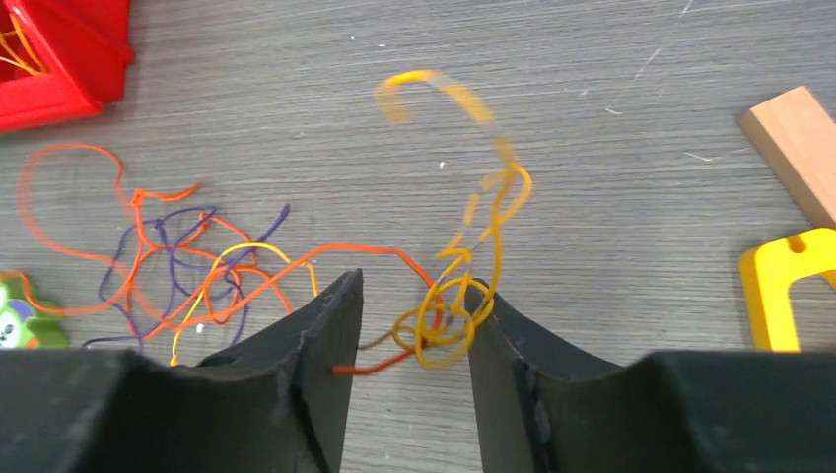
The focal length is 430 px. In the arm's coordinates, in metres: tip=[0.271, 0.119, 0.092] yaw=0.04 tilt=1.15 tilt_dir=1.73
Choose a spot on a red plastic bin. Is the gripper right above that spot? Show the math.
Red plastic bin: pixel (74, 29)
Going straight down, the gripper lands at: (452, 307)
Offset right in the image ≈ -0.228 m
Offset up in the image ≈ 0.171 m
Image right, in the arm's axes = (cos(yaw), sin(yaw)) = (cos(0.04), sin(0.04)) = (0.999, 0.040)
Image up, in the arm's axes = (-sin(yaw), cos(yaw)) = (-0.040, 0.999)
Move = offset right · image right + offset up · image up = -0.228 · (0.999, 0.040) + 0.171 · (-0.040, 0.999) = (-0.235, 0.162) m
Target = tip + move = (0.271, 0.119) + (-0.235, 0.162) = (0.036, 0.281) m
Length of the move = √((-0.235)² + 0.162²) = 0.285 m
Lined up (within 0.02 m)? 0.285 ≥ 0.02, so no
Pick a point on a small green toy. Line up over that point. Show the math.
Small green toy: pixel (30, 329)
Going straight down, the gripper lands at: (452, 307)
Offset right in the image ≈ -0.259 m
Offset up in the image ≈ -0.013 m
Image right, in the arm's axes = (cos(yaw), sin(yaw)) = (cos(0.04), sin(0.04)) = (0.999, 0.040)
Image up, in the arm's axes = (-sin(yaw), cos(yaw)) = (-0.040, 0.999)
Move = offset right · image right + offset up · image up = -0.259 · (0.999, 0.040) + (-0.013) · (-0.040, 0.999) = (-0.258, -0.023) m
Target = tip + move = (0.271, 0.119) + (-0.258, -0.023) = (0.013, 0.096) m
Length of the move = √((-0.258)² + (-0.023)²) = 0.259 m
Lined up to begin with (within 0.02 m)? 0.259 ≥ 0.02, so no
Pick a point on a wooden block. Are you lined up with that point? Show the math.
Wooden block: pixel (788, 125)
Going straight down, the gripper lands at: (452, 307)
Offset right in the image ≈ 0.160 m
Offset up in the image ≈ 0.079 m
Image right, in the arm's axes = (cos(yaw), sin(yaw)) = (cos(0.04), sin(0.04)) = (0.999, 0.040)
Image up, in the arm's axes = (-sin(yaw), cos(yaw)) = (-0.040, 0.999)
Move = offset right · image right + offset up · image up = 0.160 · (0.999, 0.040) + 0.079 · (-0.040, 0.999) = (0.157, 0.085) m
Target = tip + move = (0.271, 0.119) + (0.157, 0.085) = (0.428, 0.204) m
Length of the move = √(0.157² + 0.085²) = 0.179 m
Lined up (within 0.02 m)? 0.179 ≥ 0.02, so no
